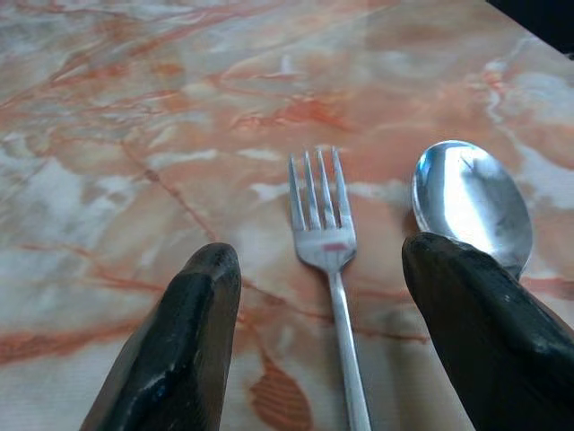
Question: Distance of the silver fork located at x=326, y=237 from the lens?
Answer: 14.2 cm.

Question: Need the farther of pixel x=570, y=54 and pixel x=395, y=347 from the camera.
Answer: Pixel x=570, y=54.

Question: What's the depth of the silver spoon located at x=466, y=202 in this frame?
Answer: 12.6 cm.

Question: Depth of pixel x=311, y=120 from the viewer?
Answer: 20.5 cm.

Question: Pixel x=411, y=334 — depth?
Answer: 11.3 cm.

